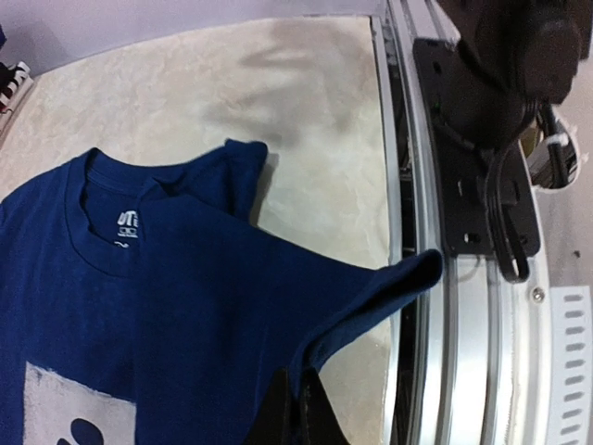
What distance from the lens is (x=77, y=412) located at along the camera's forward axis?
154 millimetres

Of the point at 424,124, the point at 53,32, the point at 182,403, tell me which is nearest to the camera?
the point at 182,403

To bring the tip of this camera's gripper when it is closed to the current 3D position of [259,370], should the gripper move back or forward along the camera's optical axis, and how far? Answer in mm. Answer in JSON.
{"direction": "forward", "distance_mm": 58}

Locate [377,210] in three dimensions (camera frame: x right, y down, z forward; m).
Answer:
(0.051, -0.004, 0.188)

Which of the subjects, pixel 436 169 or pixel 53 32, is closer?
pixel 436 169

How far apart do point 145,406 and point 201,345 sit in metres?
0.050

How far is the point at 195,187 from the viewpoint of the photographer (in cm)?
19.0

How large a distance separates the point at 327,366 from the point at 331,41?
263mm

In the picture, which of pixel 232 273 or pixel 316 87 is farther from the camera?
pixel 316 87

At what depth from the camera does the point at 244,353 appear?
156 mm

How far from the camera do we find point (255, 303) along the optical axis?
168mm

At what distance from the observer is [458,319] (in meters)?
0.156

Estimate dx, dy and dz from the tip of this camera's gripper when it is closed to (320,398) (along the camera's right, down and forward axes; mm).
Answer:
(6, -7, -21)

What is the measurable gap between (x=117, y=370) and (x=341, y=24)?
1.132 feet

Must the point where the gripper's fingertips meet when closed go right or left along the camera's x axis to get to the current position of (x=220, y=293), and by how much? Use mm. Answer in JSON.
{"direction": "left", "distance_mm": 42}

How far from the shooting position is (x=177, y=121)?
0.791 ft

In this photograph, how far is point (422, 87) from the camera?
0.215m

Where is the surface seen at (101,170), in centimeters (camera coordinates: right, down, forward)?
(-16.3, -4.0, 23.1)

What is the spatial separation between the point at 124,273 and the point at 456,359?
213mm

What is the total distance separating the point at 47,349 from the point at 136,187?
14.6cm

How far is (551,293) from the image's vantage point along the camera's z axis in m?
0.150

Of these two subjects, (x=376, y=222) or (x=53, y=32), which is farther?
(x=53, y=32)

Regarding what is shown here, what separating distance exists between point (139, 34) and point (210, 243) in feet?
1.281

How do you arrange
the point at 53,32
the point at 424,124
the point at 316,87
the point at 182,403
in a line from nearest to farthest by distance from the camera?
the point at 182,403
the point at 424,124
the point at 316,87
the point at 53,32

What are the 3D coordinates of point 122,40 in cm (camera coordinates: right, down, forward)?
(-26.2, -27.2, 38.1)

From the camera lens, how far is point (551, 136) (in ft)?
0.618

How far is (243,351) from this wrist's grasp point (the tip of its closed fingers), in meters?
0.072
